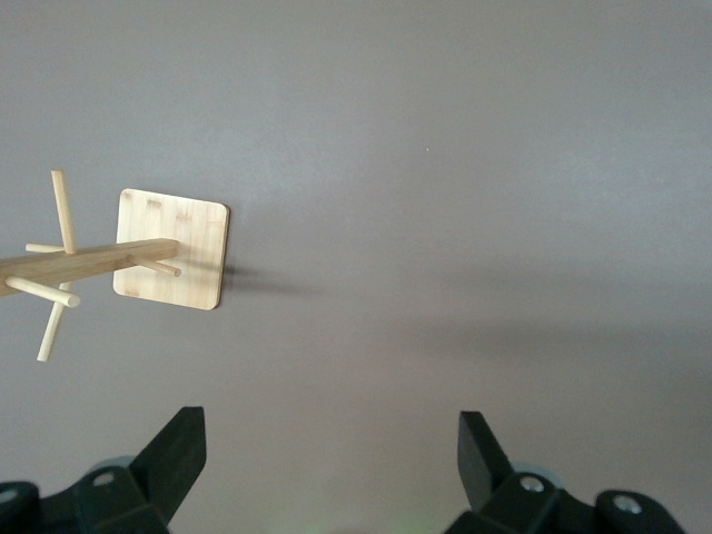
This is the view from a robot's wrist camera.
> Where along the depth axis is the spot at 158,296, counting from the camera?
64.5cm
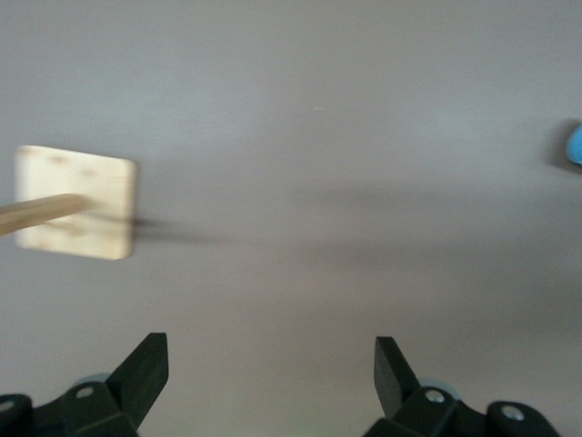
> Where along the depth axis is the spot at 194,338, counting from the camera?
59.7cm
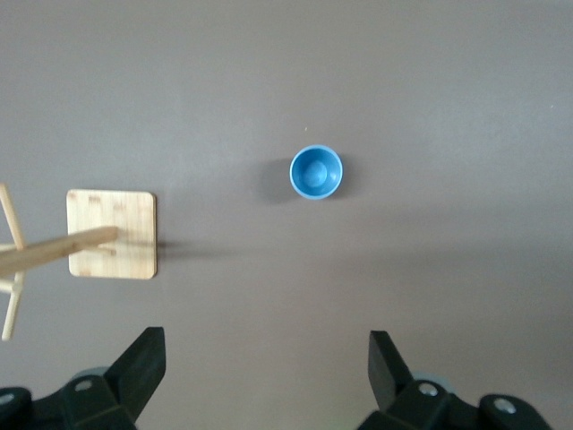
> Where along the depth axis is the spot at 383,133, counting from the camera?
61.1cm
